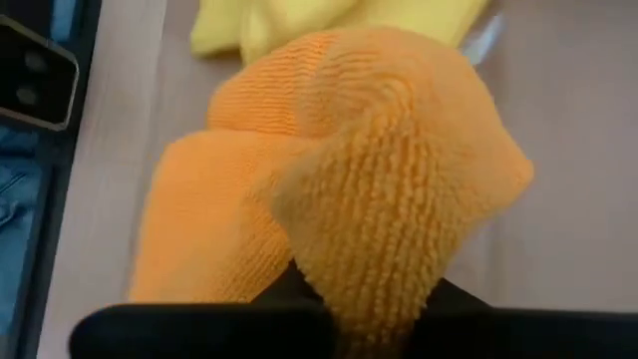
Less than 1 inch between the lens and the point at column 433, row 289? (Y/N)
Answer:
N
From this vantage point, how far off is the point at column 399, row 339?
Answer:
The point at column 399, row 339 has a depth from the camera of 6.5 centimetres.
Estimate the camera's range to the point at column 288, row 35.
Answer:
In this image, the depth of the point at column 288, row 35 is roughly 15.2 centimetres.
